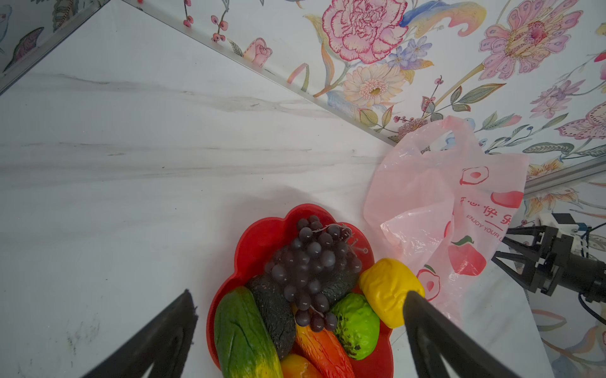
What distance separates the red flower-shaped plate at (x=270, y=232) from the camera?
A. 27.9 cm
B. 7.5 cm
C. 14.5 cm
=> A.
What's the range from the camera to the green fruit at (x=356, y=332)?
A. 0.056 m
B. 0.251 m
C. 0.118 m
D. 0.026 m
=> B.
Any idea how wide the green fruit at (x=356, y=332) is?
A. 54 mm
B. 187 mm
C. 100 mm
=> A.
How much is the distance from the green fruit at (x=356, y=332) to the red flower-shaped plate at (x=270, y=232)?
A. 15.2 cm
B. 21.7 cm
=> A.
